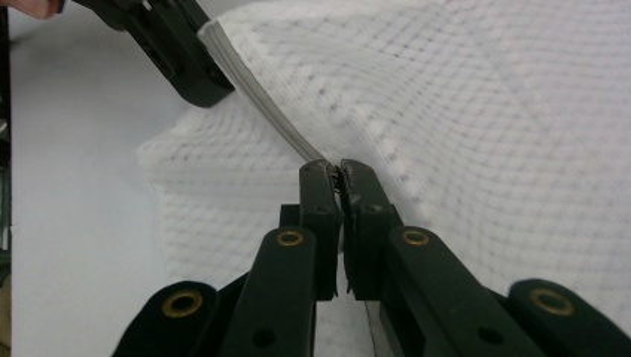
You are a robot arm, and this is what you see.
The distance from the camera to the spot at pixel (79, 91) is twenty-one centimetres.
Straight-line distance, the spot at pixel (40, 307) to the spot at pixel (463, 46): twenty-three centimetres.
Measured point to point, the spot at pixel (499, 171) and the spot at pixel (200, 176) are twelve centimetres apart.
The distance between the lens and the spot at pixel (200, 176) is fourteen centimetres.
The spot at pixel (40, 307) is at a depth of fifteen centimetres.
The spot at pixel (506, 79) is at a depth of fourteen centimetres.
